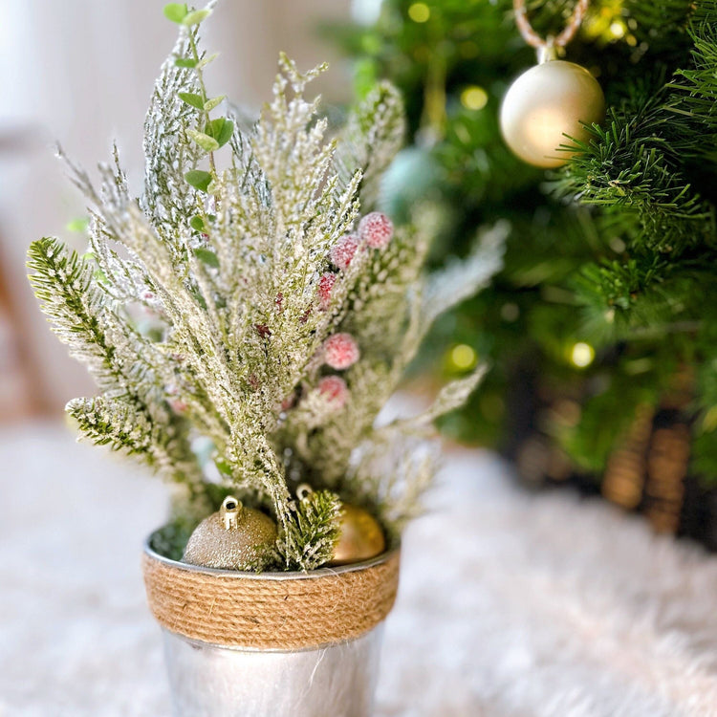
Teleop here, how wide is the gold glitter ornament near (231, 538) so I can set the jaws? 4.5 centimeters.
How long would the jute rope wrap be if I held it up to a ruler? 11.4 centimeters.
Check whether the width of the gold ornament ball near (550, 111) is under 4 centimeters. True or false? False.
